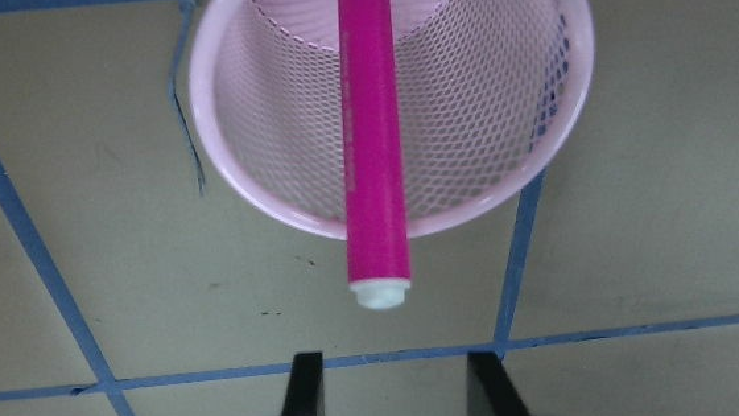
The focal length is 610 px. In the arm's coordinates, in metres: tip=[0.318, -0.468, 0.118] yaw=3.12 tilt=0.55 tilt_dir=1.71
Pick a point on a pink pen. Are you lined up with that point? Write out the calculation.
Pink pen: at (378, 241)
Where the gripper would land: (345, 122)
Offset right in the picture ≈ -0.003 m
Offset up in the picture ≈ 0.039 m (as if seen from straight overhead; perspective puts the point's pixel below the landing spot)
Picture right, in the arm's axes = (cos(yaw), sin(yaw)) = (cos(3.12), sin(3.12)) = (-1.000, 0.022)
Picture up, in the arm's axes = (-sin(yaw), cos(yaw)) = (-0.022, -1.000)
Move = offset right · picture right + offset up · picture up = -0.003 · (-1.000, 0.022) + 0.039 · (-0.022, -1.000) = (0.002, -0.039) m
New position = tip + move = (0.318, -0.468) + (0.002, -0.039) = (0.320, -0.507) m
Length of the move = √(0.002² + (-0.039)²) = 0.039 m
Lined up (within 0.02 m)? 0.039 ≥ 0.02, so no
